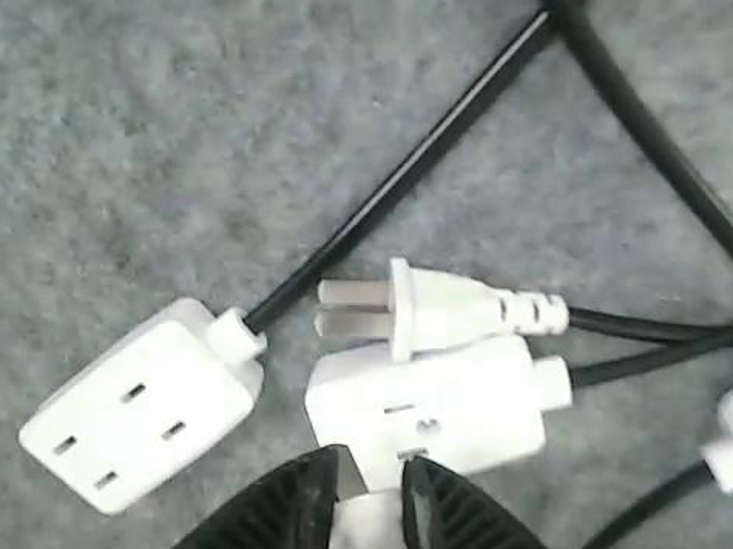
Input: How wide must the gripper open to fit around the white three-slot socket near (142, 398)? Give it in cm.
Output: 3.0 centimeters, roughly.
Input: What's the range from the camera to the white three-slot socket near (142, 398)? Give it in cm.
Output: Roughly 14.9 centimeters.
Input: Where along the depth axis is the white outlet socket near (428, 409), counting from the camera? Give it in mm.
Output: The camera is 151 millimeters from the white outlet socket near (428, 409).
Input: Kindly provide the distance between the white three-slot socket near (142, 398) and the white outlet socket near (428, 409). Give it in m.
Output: About 0.061 meters.
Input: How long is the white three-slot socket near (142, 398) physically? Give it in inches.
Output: Maybe 2.1 inches.
